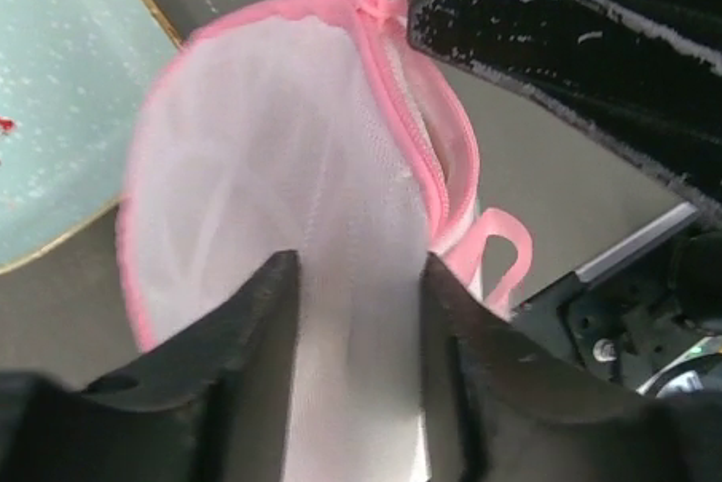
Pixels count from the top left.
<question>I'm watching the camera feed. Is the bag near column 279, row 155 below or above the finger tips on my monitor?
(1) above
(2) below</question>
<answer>(1)</answer>
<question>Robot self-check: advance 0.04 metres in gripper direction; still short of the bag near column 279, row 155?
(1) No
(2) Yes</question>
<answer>(1)</answer>
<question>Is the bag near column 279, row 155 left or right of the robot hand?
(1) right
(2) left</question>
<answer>(2)</answer>
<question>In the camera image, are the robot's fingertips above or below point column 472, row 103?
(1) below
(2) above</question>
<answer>(1)</answer>
